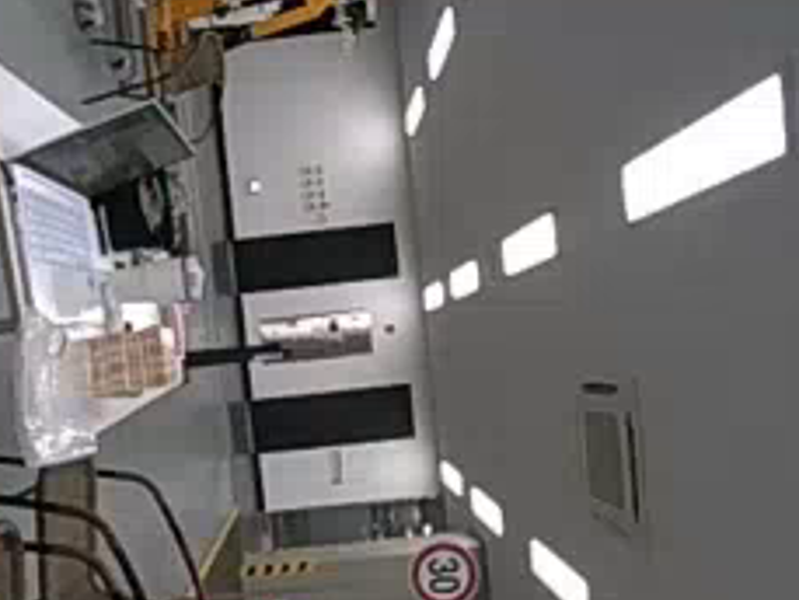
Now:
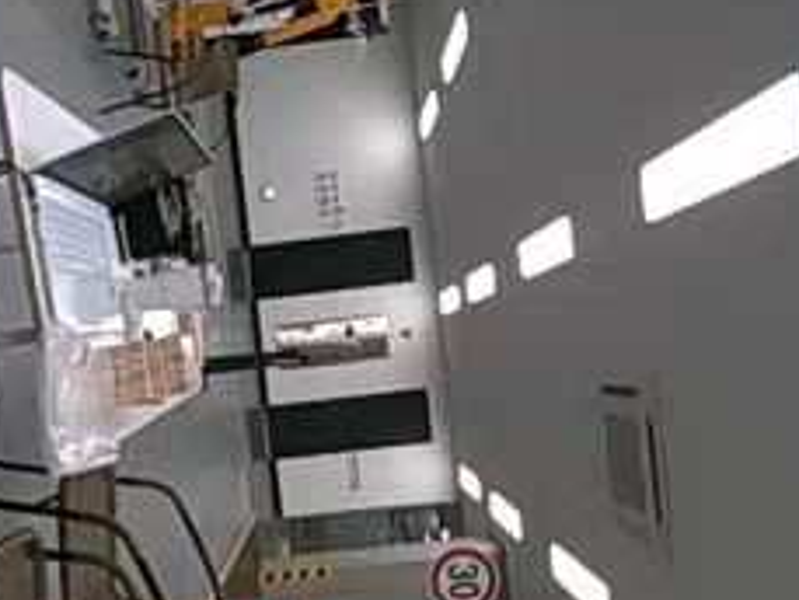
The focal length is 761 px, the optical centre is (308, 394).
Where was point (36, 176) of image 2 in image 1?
[15, 165]
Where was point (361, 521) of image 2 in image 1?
[344, 516]
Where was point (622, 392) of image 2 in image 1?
[603, 389]
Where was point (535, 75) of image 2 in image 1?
[520, 72]
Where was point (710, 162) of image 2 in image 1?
[690, 162]
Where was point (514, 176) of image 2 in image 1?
[499, 173]
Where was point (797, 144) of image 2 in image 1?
[776, 146]
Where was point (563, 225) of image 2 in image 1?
[547, 222]
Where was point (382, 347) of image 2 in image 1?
[365, 342]
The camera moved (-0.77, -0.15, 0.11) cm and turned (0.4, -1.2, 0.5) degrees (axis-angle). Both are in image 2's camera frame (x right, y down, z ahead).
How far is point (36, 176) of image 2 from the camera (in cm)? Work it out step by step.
Match in image 1: (15, 165)
Lens distortion: small
Without the rotation = (15, 165) rotated by (-0.4, 1.2, -0.5) degrees = (32, 175)
Shift in x = 32 - 36 = -4 px, too small to triangulate
Depth ≈ 111.4 cm
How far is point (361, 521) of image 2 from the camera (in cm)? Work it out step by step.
Match in image 1: (344, 516)
Lens distortion: small
Without the rotation = (344, 516) rotated by (-0.4, 1.2, -0.5) degrees = (361, 521)
Shift in x = 361 - 361 = 0 px, too small to triangulate
Depth ≈ 965.7 cm
